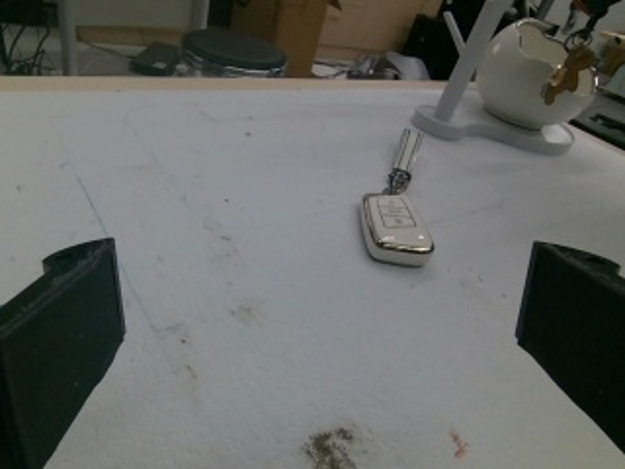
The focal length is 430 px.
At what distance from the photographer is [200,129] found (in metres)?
0.34

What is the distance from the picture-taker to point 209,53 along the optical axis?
3.638ft

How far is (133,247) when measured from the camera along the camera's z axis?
21.7 cm

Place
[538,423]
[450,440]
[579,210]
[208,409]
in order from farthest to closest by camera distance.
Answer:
[579,210] → [538,423] → [450,440] → [208,409]

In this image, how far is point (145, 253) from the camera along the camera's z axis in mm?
216

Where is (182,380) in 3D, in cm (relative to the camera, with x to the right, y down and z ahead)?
(-5.3, 5.9, 16.7)

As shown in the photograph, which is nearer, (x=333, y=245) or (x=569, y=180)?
(x=333, y=245)

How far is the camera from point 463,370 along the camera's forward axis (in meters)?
0.21

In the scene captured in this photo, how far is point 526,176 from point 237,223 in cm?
33.1

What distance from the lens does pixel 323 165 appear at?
1.144 ft

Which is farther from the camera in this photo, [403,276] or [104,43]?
[104,43]

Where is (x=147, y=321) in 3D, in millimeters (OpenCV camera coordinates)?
(-74, 39, 184)

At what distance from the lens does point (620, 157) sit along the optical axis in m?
0.60

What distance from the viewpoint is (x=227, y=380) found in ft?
0.57

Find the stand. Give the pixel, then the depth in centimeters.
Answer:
(458, 81), 45.8 centimeters

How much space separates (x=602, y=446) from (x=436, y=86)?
550mm

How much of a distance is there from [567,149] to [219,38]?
1.01 m

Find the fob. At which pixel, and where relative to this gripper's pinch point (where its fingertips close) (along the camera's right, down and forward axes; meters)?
(395, 229), offset (0.051, -0.011, 0.157)

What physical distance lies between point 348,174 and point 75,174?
201mm
